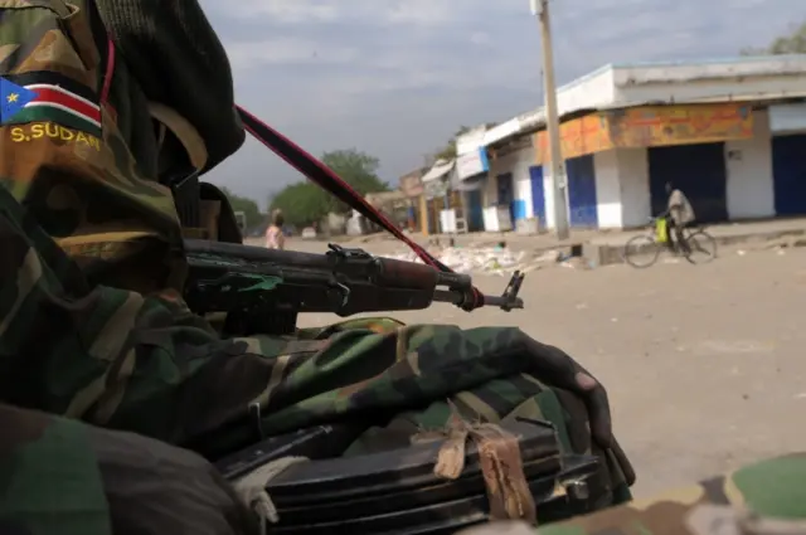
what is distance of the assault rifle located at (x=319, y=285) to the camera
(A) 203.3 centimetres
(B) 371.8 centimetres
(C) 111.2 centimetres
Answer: (A)
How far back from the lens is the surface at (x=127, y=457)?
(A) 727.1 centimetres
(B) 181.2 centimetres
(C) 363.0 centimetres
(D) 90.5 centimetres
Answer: (B)
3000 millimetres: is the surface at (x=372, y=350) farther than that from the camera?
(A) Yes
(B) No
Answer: (B)
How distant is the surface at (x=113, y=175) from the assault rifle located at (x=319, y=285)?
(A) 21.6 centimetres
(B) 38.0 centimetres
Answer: (B)
